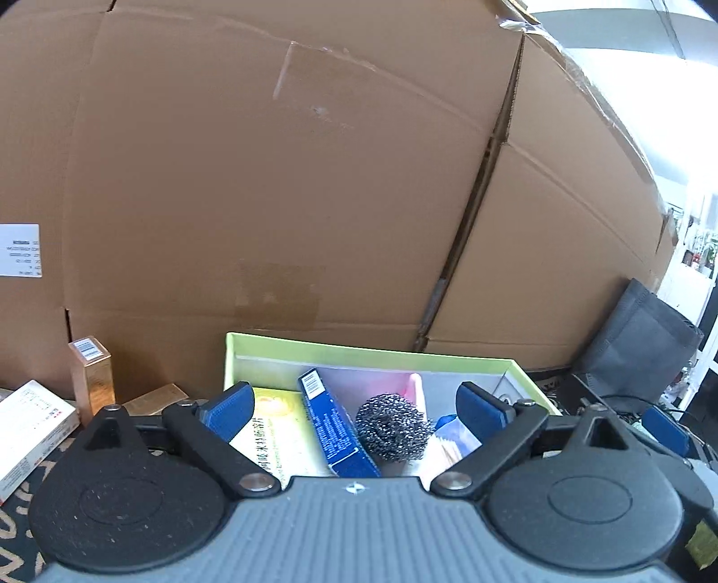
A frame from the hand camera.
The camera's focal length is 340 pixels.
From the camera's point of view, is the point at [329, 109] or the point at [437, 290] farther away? the point at [437, 290]
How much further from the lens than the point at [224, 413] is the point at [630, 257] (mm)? 412 mm
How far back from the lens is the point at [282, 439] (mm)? 212 mm
